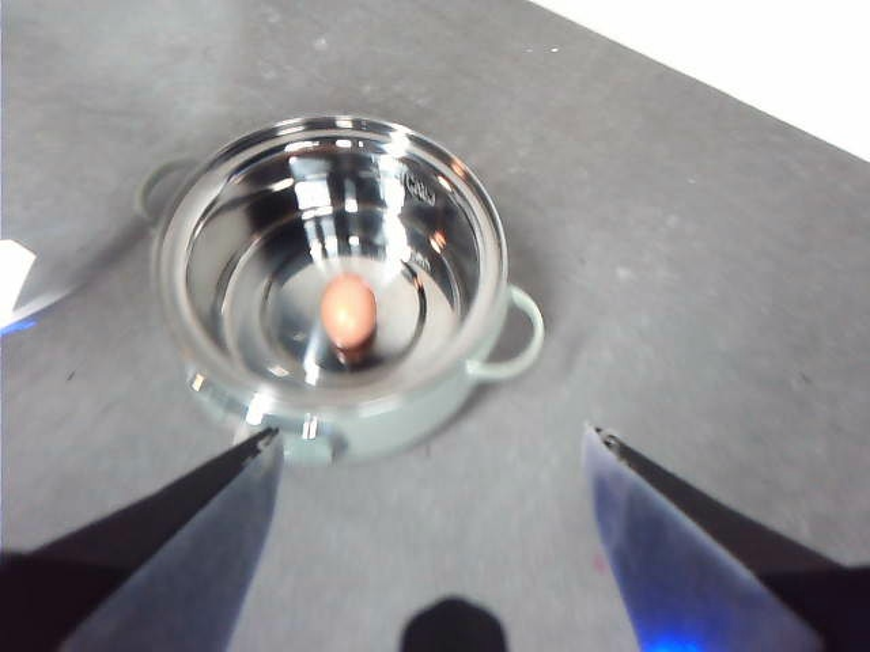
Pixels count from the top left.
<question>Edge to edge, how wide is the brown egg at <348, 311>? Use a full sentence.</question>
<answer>To grasp the brown egg at <348, 311>, the gripper must open about 1.6 in.</answer>
